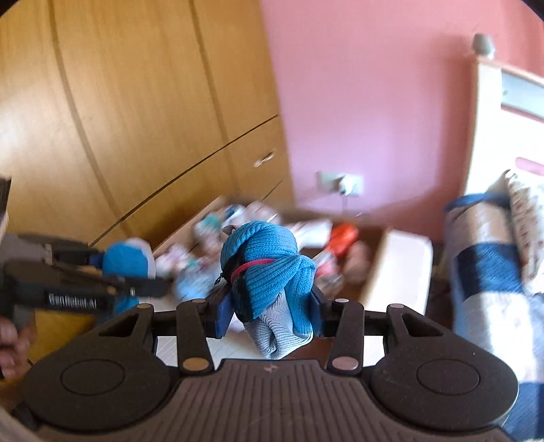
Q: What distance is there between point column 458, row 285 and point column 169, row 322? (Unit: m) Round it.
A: approx. 0.59m
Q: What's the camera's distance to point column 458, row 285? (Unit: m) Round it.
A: approx. 0.45m
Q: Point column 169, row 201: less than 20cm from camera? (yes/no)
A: no
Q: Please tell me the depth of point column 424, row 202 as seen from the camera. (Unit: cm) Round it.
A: approx. 79cm
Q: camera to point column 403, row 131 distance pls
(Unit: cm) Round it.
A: approx. 69cm
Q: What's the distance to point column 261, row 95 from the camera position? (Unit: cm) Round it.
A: approx. 71cm
